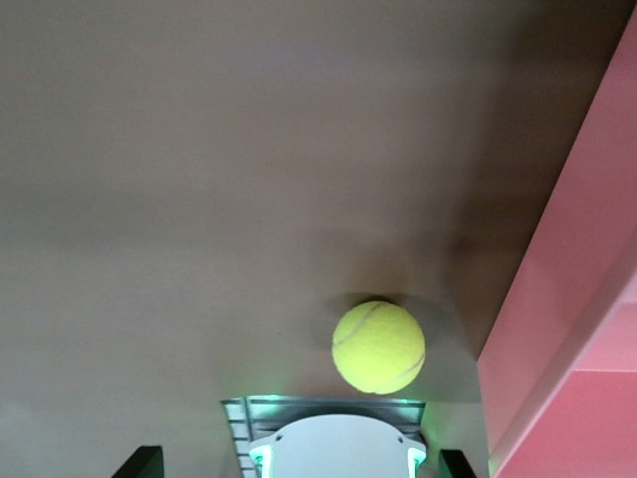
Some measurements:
Operator: Should someone who says the yellow-green tennis ball appears left of the gripper in the wrist camera view be corrected?
Options: yes | no
Robot: yes
Operator: Gripper's trailing side when heading for the yellow-green tennis ball, camera view: right or left?
Options: left | right
Robot: left
